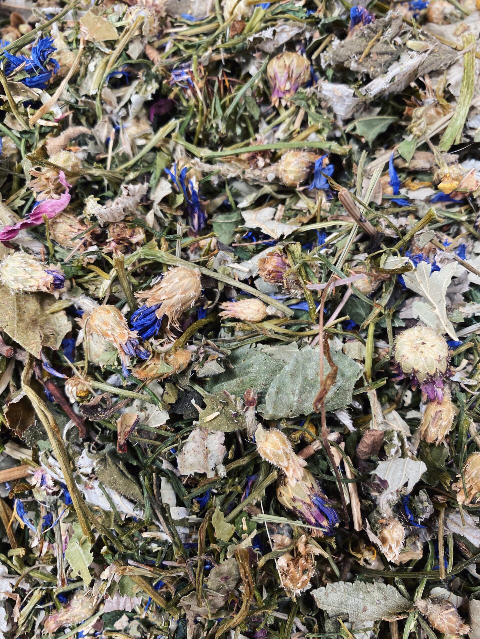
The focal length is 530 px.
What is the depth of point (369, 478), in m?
0.134
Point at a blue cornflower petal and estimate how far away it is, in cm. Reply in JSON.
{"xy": [393, 176], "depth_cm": 14.4}
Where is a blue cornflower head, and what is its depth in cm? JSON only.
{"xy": [189, 198], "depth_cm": 14.6}
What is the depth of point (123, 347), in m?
0.130
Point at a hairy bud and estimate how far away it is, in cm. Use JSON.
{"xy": [438, 420], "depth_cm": 12.9}
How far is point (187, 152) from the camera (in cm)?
15.3
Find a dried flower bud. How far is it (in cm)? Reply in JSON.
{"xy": [423, 359], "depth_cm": 12.5}
